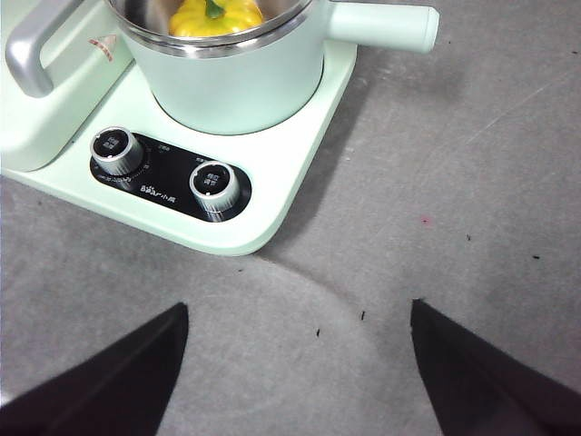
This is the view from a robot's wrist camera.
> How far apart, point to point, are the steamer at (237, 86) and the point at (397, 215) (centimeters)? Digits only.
17.2
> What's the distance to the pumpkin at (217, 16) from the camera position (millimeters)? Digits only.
320
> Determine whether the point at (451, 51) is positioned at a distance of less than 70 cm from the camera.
yes
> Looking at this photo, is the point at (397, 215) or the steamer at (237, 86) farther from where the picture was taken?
point at (397, 215)
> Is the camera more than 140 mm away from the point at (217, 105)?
yes
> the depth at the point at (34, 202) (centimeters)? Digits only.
37.9
